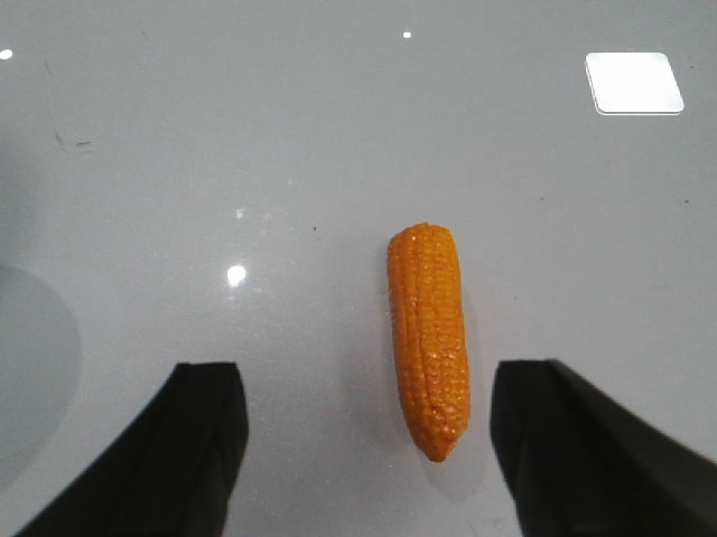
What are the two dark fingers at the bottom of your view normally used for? Grasping and picking things up
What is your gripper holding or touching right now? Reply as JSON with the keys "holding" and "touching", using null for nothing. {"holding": null, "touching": null}
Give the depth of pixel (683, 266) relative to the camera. 36 cm.
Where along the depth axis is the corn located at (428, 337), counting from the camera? 30 cm.
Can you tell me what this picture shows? An orange, bumpy object that looks like a toy ear of corn lies on a shiny grey surface, with two dark gripper fingers at the bottom edge.
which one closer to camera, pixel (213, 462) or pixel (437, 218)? Pixel (213, 462).
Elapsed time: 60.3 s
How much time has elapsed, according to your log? The elapsed time is 60.3 s.
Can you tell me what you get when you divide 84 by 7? 12
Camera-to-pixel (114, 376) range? 33 cm.
